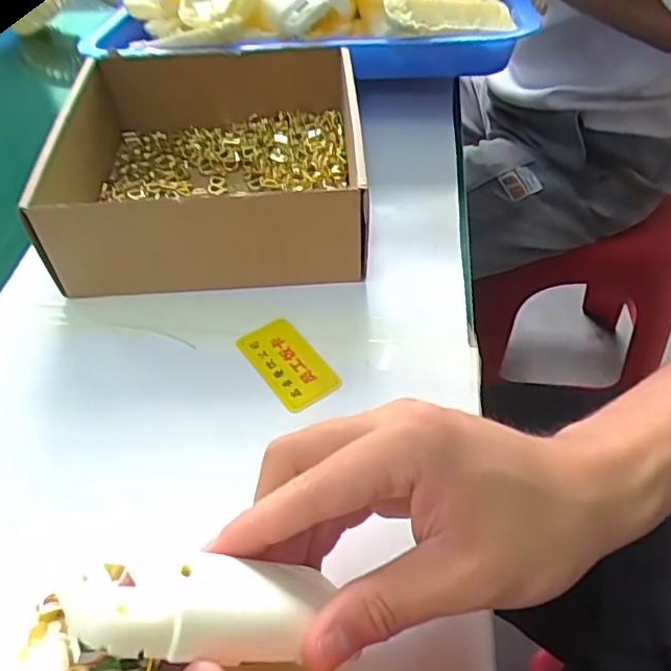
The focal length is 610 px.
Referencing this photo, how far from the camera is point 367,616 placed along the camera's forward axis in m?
0.199

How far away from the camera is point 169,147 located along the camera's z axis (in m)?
0.514

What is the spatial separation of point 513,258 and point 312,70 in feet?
1.306

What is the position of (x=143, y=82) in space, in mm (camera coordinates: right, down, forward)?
(-157, -206, 503)

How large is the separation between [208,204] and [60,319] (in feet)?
0.417

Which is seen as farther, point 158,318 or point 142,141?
point 142,141

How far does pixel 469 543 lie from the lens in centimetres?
20.5

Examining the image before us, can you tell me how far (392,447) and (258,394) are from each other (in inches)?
5.97

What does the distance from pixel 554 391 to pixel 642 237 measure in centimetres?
27.8

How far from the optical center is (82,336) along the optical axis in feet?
1.244

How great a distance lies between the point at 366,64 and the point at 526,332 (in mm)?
1016

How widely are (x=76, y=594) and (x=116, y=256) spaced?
0.252 metres

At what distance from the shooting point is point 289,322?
38.1cm

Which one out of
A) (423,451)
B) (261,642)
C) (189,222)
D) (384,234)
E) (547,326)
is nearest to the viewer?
(261,642)

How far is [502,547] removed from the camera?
0.205 meters

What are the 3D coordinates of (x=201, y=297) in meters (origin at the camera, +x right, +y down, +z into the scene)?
(-0.087, -0.024, 0.400)

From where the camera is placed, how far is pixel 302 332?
377mm

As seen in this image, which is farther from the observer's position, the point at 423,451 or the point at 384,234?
the point at 384,234

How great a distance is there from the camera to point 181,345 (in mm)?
371

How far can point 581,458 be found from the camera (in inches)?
9.14

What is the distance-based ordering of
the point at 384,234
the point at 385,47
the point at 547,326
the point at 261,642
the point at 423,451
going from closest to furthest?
the point at 261,642, the point at 423,451, the point at 384,234, the point at 385,47, the point at 547,326

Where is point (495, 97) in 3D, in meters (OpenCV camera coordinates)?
(0.210, -0.313, 0.815)
